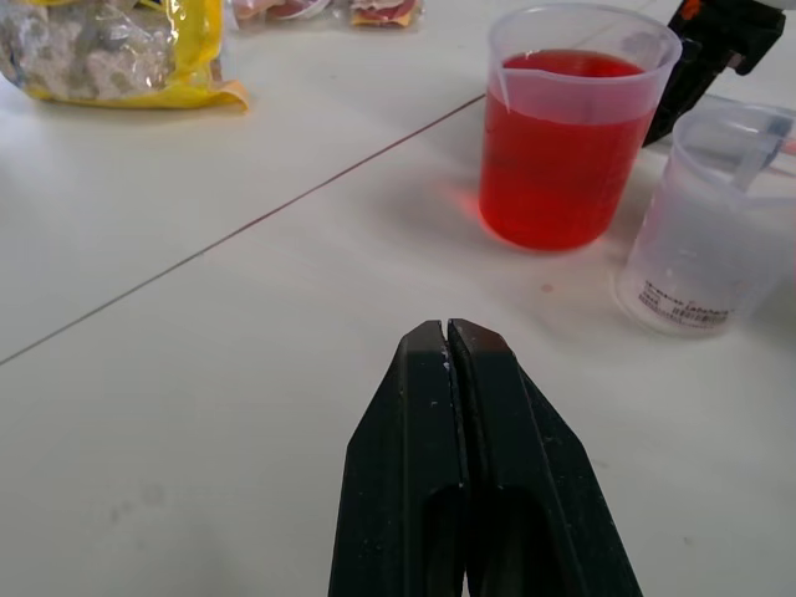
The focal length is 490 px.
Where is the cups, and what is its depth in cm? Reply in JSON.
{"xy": [714, 235], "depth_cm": 20.8}
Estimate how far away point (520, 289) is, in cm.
26.8
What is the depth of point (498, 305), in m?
0.261
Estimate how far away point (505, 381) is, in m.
0.071
